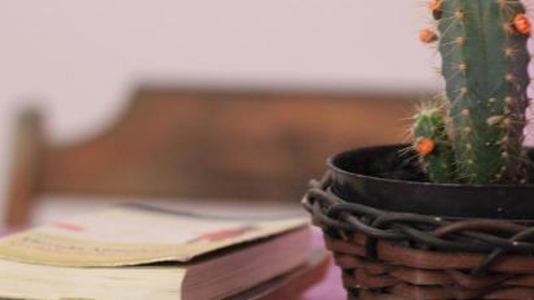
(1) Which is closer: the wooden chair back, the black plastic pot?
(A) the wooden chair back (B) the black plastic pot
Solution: (B)
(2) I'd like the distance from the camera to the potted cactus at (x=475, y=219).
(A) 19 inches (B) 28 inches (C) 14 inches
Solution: (B)
